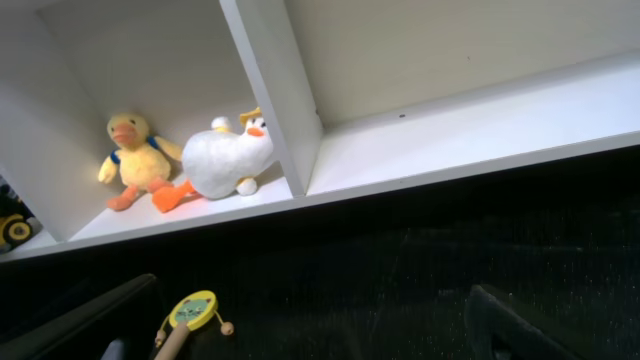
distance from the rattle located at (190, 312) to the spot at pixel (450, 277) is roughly 0.257 m
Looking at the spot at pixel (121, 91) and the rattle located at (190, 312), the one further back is the spot at pixel (121, 91).
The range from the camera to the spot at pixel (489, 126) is 0.338 m.
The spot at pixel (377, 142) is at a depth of 0.388 m.
